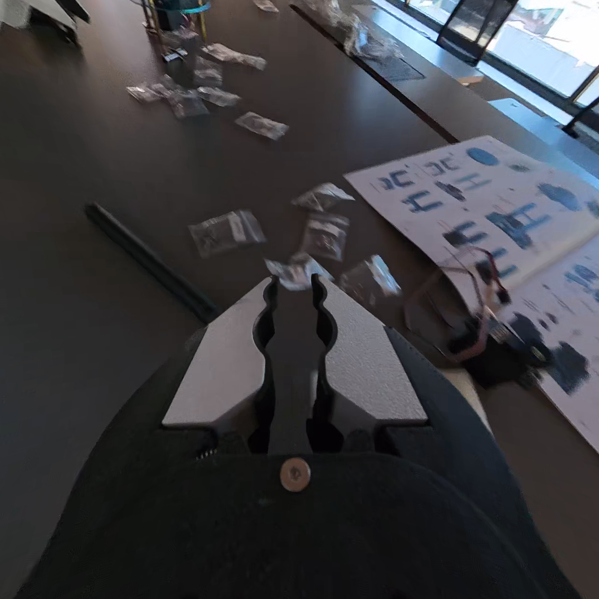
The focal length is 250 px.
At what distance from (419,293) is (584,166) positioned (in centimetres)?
170.3

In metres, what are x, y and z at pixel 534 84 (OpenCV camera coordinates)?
(2.308, -2.118, 2.471)

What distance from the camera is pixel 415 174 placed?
1.051ft

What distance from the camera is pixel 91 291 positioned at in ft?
0.638

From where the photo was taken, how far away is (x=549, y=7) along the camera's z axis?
225.6 cm

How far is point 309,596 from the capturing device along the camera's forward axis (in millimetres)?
37

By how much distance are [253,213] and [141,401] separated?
218 millimetres

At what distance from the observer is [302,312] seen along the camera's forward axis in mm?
207

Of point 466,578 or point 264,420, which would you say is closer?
point 466,578

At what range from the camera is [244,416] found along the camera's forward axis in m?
0.068

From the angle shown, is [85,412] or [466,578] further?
[85,412]

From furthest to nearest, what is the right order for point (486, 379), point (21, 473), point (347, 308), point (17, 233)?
1. point (17, 233)
2. point (486, 379)
3. point (21, 473)
4. point (347, 308)

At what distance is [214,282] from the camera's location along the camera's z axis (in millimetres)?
211

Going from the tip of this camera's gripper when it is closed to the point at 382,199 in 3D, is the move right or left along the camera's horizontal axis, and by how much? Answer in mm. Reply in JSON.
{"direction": "right", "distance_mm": 96}

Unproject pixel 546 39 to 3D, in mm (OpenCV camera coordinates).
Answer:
(2292, -2417, 2336)

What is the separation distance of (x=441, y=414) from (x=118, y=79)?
0.517 m

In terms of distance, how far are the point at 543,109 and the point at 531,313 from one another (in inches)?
133.58

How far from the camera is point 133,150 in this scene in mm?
278

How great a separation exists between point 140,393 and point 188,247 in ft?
0.589

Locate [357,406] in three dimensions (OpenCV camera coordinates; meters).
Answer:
(0.016, 0.028, 0.067)

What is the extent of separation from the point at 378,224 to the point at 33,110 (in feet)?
1.365

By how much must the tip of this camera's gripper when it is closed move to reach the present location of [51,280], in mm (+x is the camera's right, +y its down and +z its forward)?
(-191, -2, 41)

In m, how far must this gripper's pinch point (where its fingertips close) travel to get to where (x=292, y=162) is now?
0.212

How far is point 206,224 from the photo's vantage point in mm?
240

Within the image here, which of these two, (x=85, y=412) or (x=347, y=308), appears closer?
(x=347, y=308)

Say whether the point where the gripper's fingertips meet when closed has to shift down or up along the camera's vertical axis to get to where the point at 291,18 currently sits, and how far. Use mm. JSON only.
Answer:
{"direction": "up", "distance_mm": 594}

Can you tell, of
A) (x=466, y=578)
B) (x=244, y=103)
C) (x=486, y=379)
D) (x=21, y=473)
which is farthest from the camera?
(x=244, y=103)
